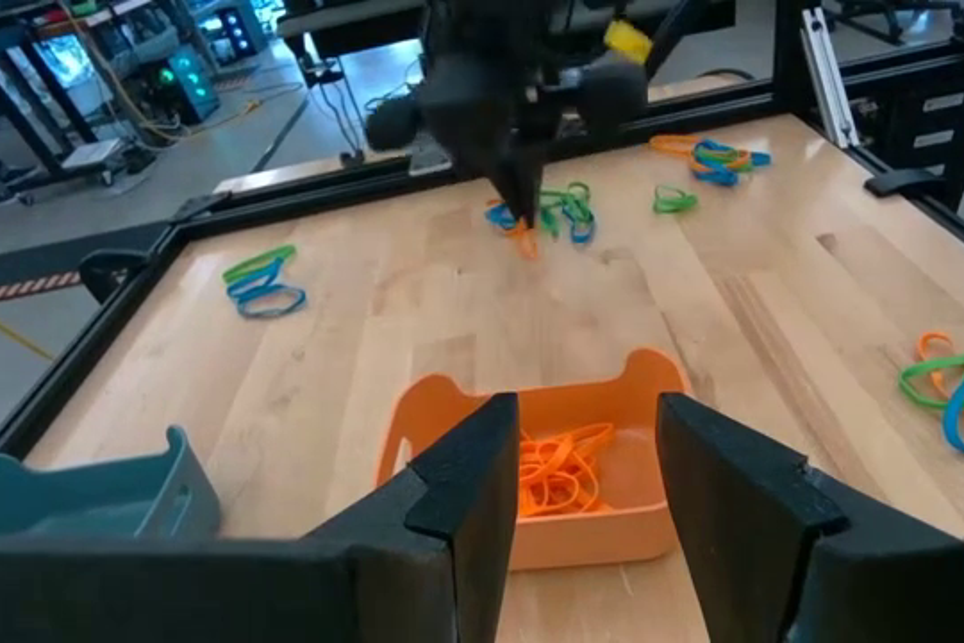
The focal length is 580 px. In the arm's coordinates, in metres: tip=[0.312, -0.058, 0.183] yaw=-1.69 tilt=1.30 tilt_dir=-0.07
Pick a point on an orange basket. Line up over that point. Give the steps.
Orange basket: pixel (623, 534)
Going straight down, the gripper lands: below the image
Gap right in the image ~ 0.002 m
Gap up in the image ~ 0.077 m
Image right, in the arm's axes = (cos(yaw), sin(yaw)) = (cos(-1.69), sin(-1.69)) = (-0.119, -0.993)
Image up, in the arm's axes = (-sin(yaw), cos(yaw)) = (0.993, -0.119)
Move = gap right * image right + gap up * image up = 0.002 * (-0.119, -0.993) + 0.077 * (0.993, -0.119) = (0.076, -0.011) m
Goal = tip + move = (0.312, -0.058) + (0.076, -0.011) = (0.388, -0.069) m
Length of the move = sqrt(0.076**2 + (-0.011)**2) = 0.077 m
Lined up already (within 0.02 m)? 0.077 >= 0.02, so no
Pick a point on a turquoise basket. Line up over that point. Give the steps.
Turquoise basket: pixel (134, 483)
Going straight down, the gripper lands: below the image
Gap right in the image ~ -0.292 m
Gap up in the image ~ 0.153 m
Image right, in the arm's axes = (cos(yaw), sin(yaw)) = (cos(-1.69), sin(-1.69)) = (-0.119, -0.993)
Image up, in the arm's axes = (-sin(yaw), cos(yaw)) = (0.993, -0.119)
Move = gap right * image right + gap up * image up = -0.292 * (-0.119, -0.993) + 0.153 * (0.993, -0.119) = (0.187, 0.272) m
Goal = tip + move = (0.312, -0.058) + (0.187, 0.272) = (0.499, 0.214) m
Length of the move = sqrt(0.187**2 + 0.272**2) = 0.330 m
Lined up already (within 0.02 m)? 0.330 >= 0.02, so no
